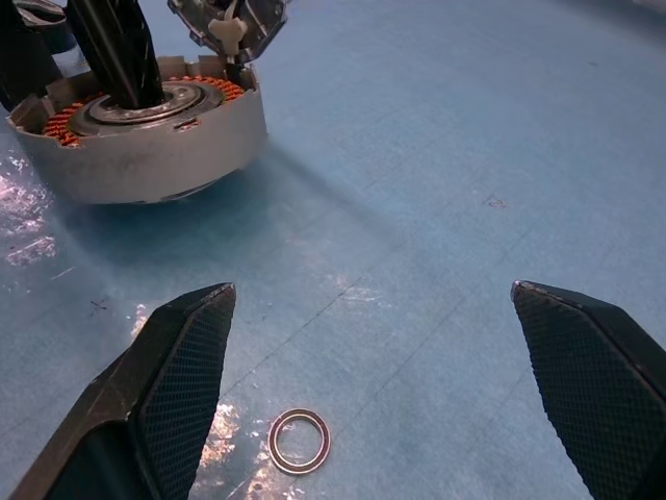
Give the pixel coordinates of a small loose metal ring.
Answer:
[299,441]

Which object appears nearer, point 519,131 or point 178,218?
point 178,218

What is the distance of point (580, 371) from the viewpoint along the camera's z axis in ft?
0.251

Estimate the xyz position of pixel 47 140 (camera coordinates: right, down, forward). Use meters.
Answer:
(-0.101, -0.039, 0.147)

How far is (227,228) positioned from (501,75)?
0.257m

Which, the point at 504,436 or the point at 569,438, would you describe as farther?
the point at 504,436

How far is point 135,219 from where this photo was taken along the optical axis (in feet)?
0.630

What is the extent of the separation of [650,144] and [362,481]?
1.001ft

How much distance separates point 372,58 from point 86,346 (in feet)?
0.891

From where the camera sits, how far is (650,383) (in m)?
0.061

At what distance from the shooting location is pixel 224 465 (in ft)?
0.441

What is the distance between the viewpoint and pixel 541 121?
28.6cm

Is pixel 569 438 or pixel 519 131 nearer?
pixel 569 438

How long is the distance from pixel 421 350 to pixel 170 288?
0.353ft

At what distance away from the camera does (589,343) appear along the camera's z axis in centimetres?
7.4

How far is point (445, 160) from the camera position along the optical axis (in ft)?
0.806

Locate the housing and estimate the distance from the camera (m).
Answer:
[134,134], 0.146 m

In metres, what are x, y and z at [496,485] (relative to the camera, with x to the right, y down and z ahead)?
(0.059, 0.082, 0.140)

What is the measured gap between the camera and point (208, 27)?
17.8 centimetres
